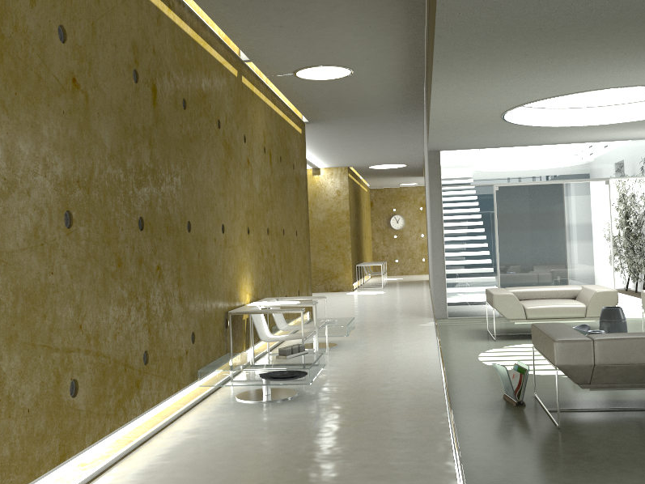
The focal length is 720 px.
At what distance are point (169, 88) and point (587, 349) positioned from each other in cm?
355

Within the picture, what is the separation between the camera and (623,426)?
462 cm

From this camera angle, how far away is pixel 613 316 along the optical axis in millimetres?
7036

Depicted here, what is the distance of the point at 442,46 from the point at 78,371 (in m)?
3.39

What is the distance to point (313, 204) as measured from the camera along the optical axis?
1903 centimetres

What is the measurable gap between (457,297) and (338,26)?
5.96 m

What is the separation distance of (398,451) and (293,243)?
6.37 meters

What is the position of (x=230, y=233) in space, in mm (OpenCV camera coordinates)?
(-907, -85, 7087)

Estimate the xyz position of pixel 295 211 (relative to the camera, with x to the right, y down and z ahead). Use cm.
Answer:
(-40, -46, 1082)

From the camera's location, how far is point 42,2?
368cm

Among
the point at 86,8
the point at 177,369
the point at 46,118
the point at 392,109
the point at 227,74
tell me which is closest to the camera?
the point at 46,118

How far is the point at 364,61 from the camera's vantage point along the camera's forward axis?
26.3 ft

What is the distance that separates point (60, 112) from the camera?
3.82m

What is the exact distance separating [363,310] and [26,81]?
10.4 metres

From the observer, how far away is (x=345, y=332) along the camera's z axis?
346 inches

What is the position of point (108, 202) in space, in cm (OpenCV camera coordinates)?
(-129, -24, 436)

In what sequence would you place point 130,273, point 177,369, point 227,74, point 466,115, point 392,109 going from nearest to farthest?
point 130,273 < point 177,369 < point 227,74 < point 466,115 < point 392,109

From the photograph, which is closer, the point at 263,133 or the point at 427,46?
the point at 427,46

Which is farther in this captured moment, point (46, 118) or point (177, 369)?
point (177, 369)

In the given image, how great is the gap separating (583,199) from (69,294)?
9.17 meters

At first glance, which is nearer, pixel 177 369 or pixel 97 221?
pixel 97 221

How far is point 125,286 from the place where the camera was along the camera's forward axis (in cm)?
456

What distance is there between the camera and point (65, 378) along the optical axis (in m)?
3.77
